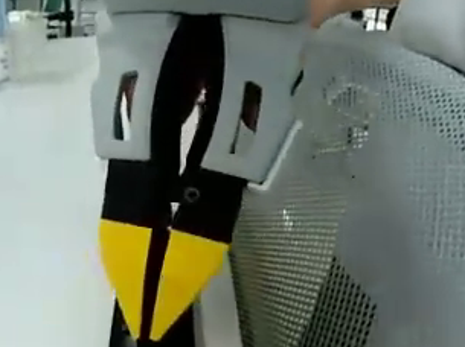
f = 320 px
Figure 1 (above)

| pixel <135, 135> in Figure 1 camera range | 11.1 centimeters. |
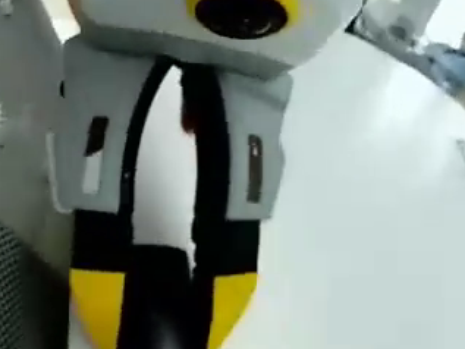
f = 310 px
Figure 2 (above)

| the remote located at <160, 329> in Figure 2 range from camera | 11.9 centimeters. |
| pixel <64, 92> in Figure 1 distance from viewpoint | 46.3 centimeters. |
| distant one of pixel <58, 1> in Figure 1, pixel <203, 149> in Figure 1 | Pixel <58, 1> in Figure 1. |
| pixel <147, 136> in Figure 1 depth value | 11.1 centimeters. |
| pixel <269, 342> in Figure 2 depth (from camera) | 15.1 centimeters. |
